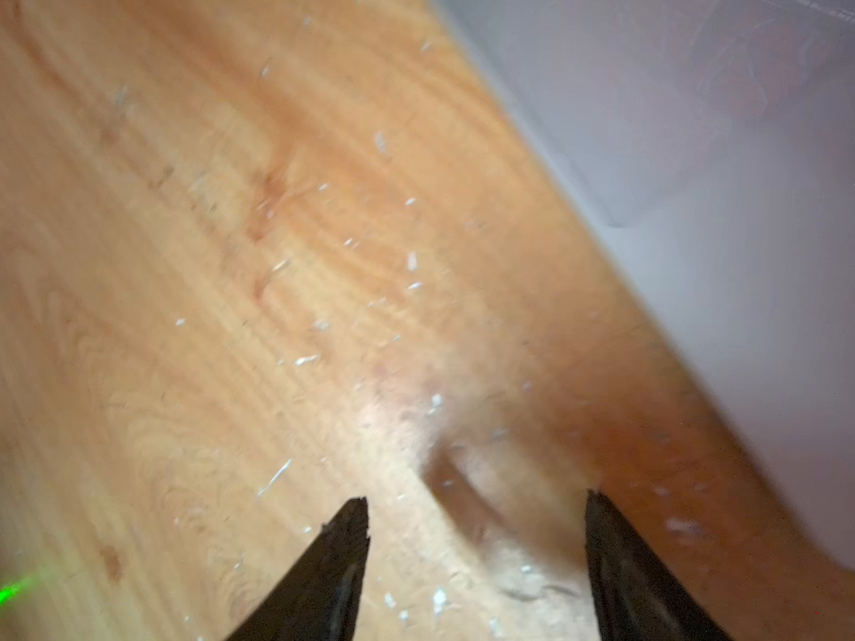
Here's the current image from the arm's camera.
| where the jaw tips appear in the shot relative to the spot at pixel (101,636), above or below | Above |
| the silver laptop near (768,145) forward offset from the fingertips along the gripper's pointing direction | 1 inch |
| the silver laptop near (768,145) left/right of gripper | Right |
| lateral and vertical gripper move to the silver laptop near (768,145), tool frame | 0.066 m to the right / 0.083 m up |
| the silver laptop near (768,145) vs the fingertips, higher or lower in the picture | Higher |
